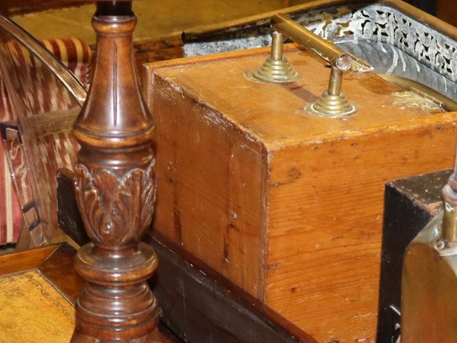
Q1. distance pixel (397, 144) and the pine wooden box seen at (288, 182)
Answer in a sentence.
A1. Taking depth into account, pixel (397, 144) and the pine wooden box seen at (288, 182) are 0.13 m apart.

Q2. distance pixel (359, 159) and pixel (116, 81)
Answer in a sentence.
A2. Taking depth into account, pixel (359, 159) and pixel (116, 81) are 0.44 m apart.

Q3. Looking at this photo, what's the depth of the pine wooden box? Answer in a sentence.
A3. The pine wooden box lies at roughly 2.23 m from the camera.

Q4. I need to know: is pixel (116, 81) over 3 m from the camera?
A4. nope

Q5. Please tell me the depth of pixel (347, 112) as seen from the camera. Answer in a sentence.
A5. By my estimate, pixel (347, 112) is 2.30 m from the camera.

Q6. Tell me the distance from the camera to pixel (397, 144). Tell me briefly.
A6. The distance between the lens and pixel (397, 144) is 2.28 m.

